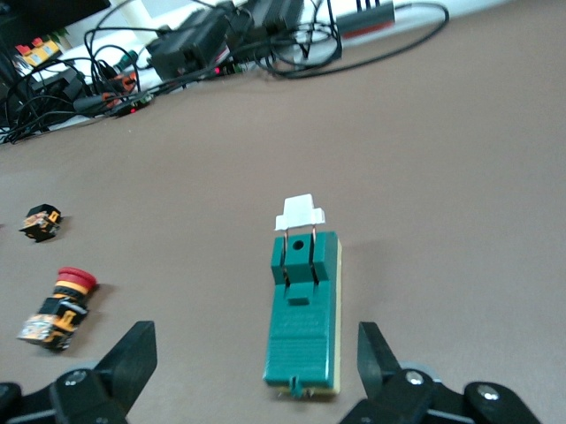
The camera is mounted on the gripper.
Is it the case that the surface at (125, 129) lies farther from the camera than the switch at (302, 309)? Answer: yes
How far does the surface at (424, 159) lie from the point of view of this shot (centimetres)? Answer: Its depth is about 32.9 centimetres.
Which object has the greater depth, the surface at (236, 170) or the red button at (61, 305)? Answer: I think the surface at (236, 170).
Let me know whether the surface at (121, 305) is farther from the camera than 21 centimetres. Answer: yes
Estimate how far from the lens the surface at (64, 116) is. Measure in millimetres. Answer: The surface at (64, 116) sits about 786 millimetres away.
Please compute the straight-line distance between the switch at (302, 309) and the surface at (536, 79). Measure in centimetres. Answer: That's roughly 34.1 centimetres.
